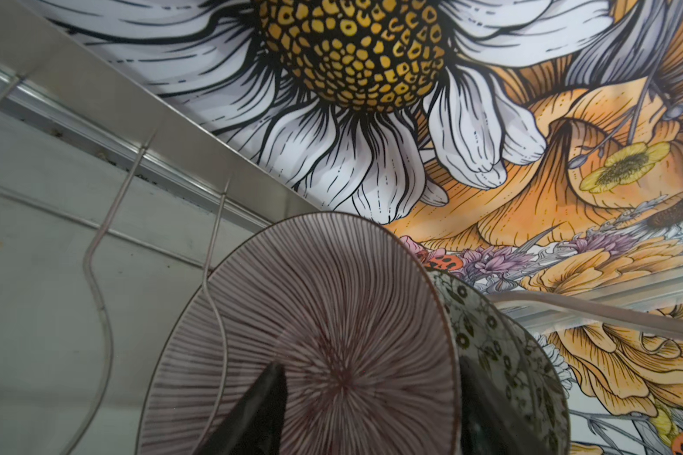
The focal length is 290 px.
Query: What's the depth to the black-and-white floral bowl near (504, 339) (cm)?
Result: Approximately 14.0 cm.
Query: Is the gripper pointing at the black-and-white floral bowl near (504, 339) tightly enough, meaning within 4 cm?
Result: No.
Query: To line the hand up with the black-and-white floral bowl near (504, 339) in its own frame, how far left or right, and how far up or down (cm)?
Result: 6.5 cm right, 2.8 cm down.
